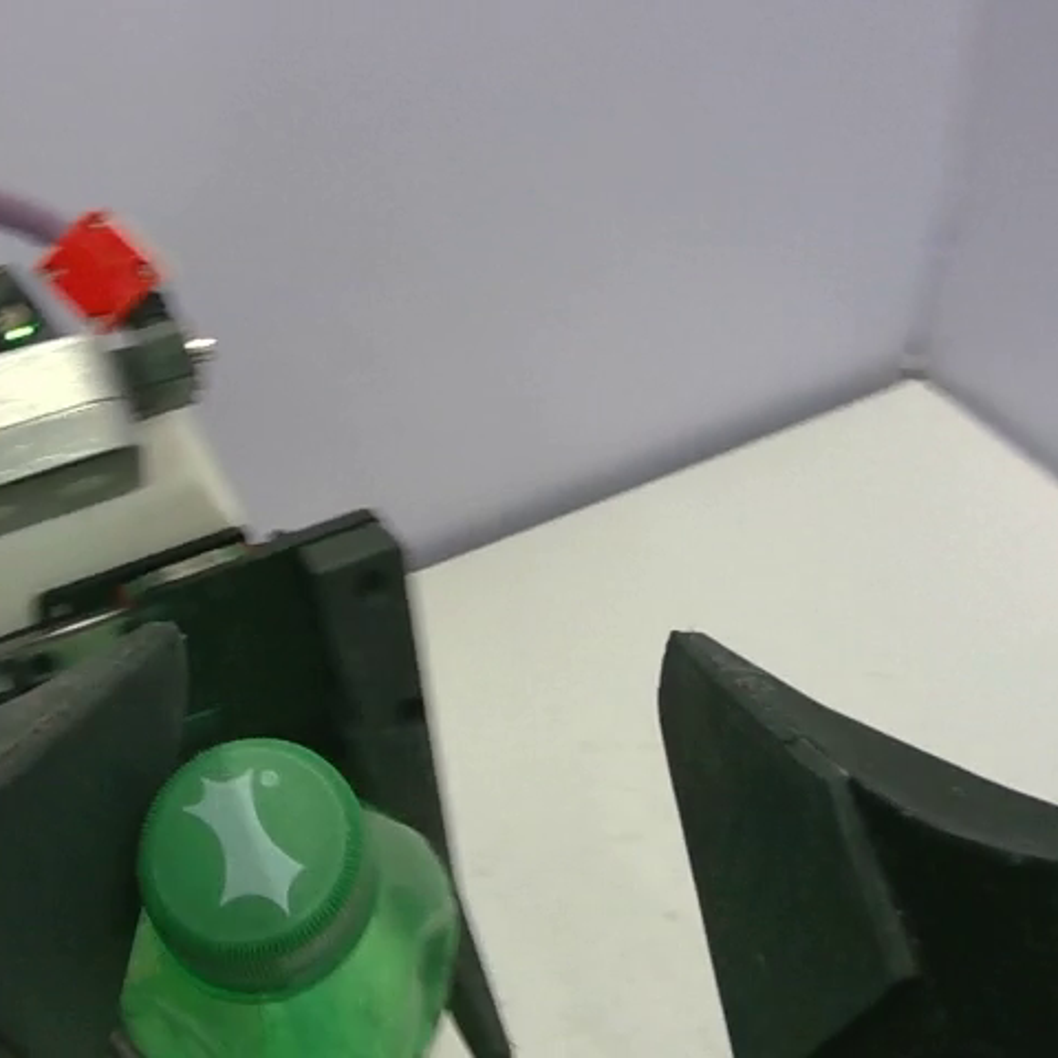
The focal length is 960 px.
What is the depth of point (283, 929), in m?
0.116
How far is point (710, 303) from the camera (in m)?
0.785
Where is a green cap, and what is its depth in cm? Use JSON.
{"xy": [250, 860], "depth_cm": 12.0}
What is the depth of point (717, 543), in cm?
81.2
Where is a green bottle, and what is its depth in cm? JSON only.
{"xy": [300, 913], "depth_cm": 11.7}
